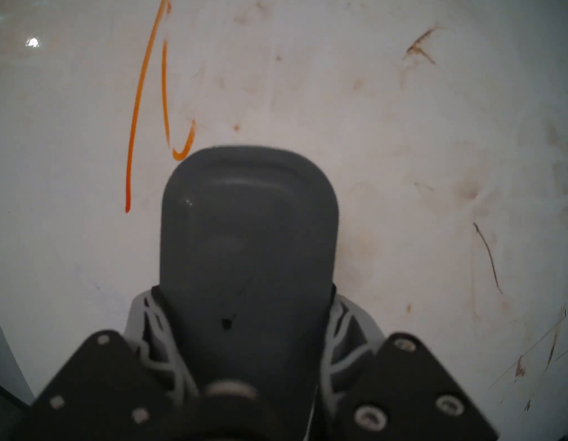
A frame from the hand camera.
distance from the eraser at pixel x=248, y=234 to point x=204, y=290 is roughly 1.0 in
The distance from the camera to the eraser at pixel x=248, y=234 is 3.2 in.
As the crow flies, point x=434, y=271 to point x=484, y=395 is 3.6 in.
Point x=434, y=271 lies at roughly 4.3 in from the camera.
Between point x=484, y=395 and point x=426, y=264, the one closer to the camera is point x=426, y=264.
Looking through the camera, point x=96, y=353 is about 2.5 in away.
